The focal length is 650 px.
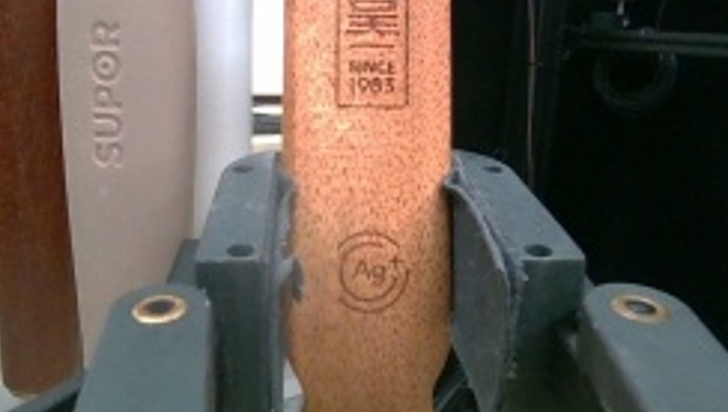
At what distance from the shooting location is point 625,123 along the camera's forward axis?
1.358 meters

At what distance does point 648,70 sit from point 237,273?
1.368m

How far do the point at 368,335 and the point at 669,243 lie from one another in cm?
135.9

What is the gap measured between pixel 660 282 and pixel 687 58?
43.5 cm

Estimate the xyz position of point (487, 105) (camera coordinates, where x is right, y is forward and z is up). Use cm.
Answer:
(25.4, 136.7, 21.0)

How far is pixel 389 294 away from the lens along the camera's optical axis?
0.294ft

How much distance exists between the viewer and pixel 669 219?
130.7cm

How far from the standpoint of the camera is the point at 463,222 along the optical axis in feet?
0.287

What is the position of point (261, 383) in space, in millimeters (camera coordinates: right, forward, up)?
(-12, 75, -20)

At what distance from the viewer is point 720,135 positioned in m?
1.196

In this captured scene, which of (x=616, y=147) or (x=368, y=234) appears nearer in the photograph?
(x=368, y=234)

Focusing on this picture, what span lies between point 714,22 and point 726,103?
14.2 cm

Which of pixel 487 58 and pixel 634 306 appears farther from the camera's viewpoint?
pixel 487 58

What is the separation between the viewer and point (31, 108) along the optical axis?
0.116 metres

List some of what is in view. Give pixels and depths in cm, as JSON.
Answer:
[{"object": "orange-brown spatula handle", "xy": [371, 105], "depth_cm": 9.0}]

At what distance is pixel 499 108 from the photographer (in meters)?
1.383

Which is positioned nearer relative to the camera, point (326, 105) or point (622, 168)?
point (326, 105)

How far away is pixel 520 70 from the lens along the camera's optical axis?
1.326 metres
